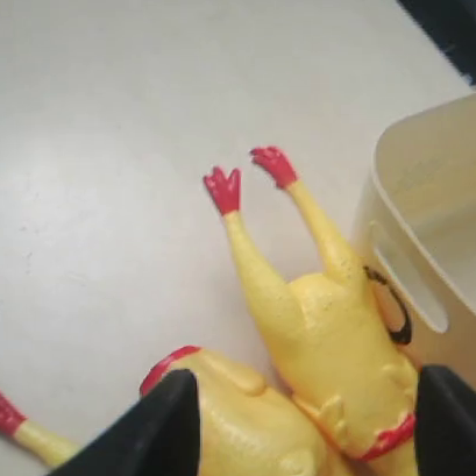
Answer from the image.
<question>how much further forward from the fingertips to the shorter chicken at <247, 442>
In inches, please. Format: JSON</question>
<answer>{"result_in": 6}</answer>
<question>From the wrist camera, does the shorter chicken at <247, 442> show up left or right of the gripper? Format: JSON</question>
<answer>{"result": "left"}</answer>
